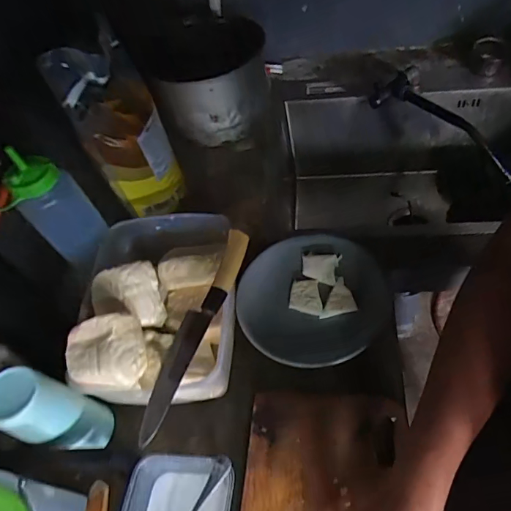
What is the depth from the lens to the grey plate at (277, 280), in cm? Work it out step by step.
Opposite edges: (235, 300), (392, 300)
Physical size parallel to the image plane ≈ 22.9 cm
Apparent size = 392 − 235 = 157 px
Focal length ≈ 430 px
Distance from the camera = focal length × physical size / apparent size = 430 × 22.9 / 157 = 62.7 cm
